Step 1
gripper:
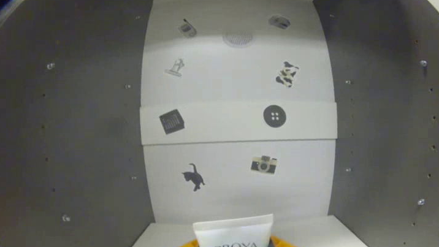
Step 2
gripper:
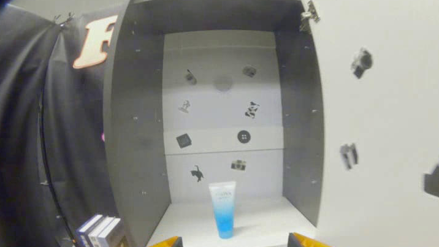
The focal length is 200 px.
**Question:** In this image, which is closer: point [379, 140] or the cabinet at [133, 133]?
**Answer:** Point [379, 140].

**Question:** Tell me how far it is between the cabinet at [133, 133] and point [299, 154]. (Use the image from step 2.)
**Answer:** 38.1 centimeters.

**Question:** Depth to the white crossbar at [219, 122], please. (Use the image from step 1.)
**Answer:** 35.6 centimeters.

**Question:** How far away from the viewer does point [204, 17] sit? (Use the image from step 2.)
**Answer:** 50.7 centimeters.

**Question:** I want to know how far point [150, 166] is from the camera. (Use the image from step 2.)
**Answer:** 44.0 centimeters.

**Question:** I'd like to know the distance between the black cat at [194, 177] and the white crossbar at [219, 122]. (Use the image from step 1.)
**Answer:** 12.1 centimeters.

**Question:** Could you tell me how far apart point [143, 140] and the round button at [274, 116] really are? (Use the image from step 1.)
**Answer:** 24.2 centimeters.

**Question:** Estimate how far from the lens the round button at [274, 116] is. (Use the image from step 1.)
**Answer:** 35.3 centimeters.

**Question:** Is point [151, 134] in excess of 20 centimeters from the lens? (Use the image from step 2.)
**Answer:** Yes.

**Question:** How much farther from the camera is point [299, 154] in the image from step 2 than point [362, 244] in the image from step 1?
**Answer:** 28.0 centimeters.

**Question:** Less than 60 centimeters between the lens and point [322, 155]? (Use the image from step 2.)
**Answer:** Yes.

